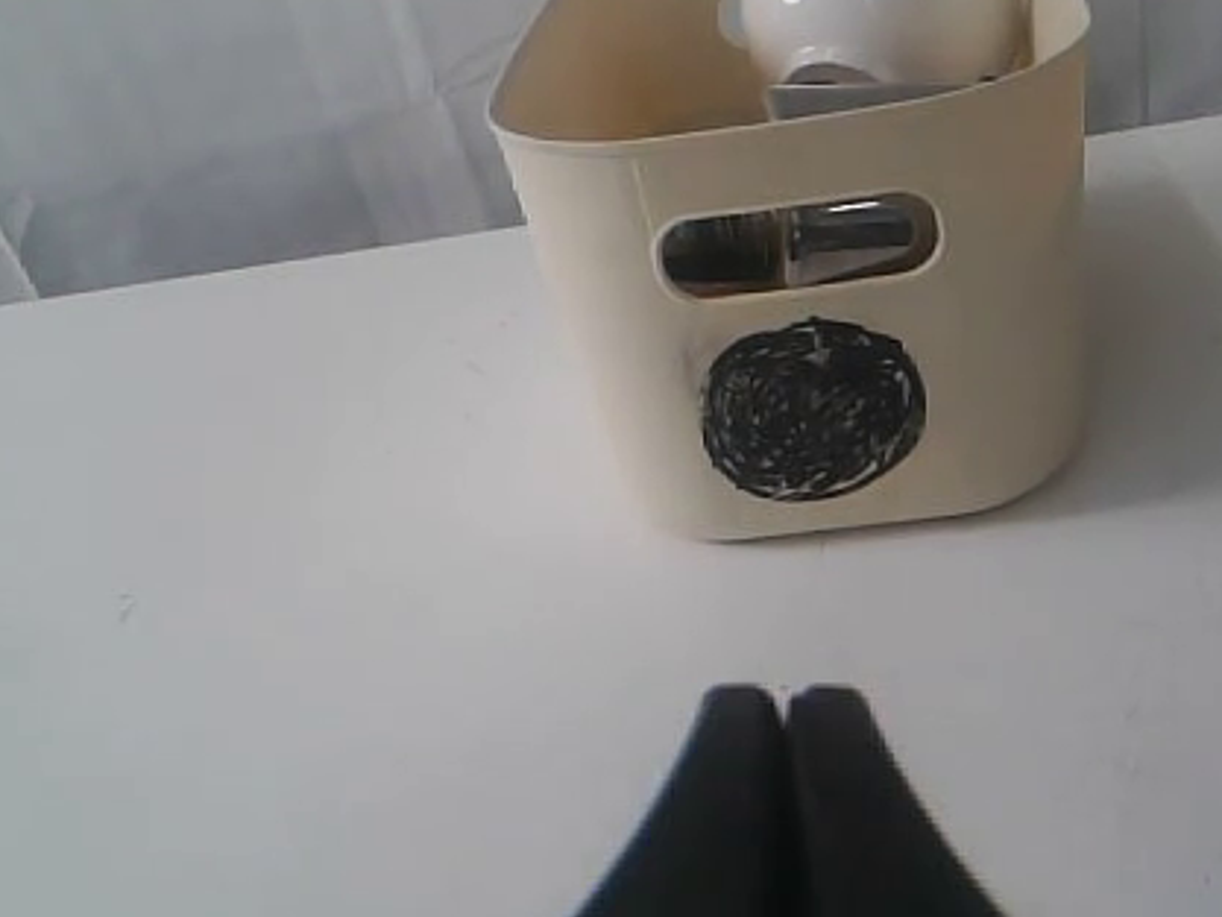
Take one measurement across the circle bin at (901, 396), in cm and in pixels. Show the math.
True size: about 15.4 cm
Edge pixels: (543, 265), (1078, 182)
Size in pixels = sqrt((1078 - 543)^2 + (265 - 182)^2) = 541 px
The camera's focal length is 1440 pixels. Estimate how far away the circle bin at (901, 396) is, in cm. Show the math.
Distance from the camera = focal length * true size / size in pixels = 1440 * 15.4 / 541 = 41.0 cm
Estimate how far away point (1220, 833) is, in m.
0.331
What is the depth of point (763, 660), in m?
0.411
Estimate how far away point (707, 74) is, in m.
0.606
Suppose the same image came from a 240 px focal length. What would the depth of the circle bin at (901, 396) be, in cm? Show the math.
Distance from the camera = focal length * true size / size in pixels = 240 * 15.4 / 541 = 6.8 cm
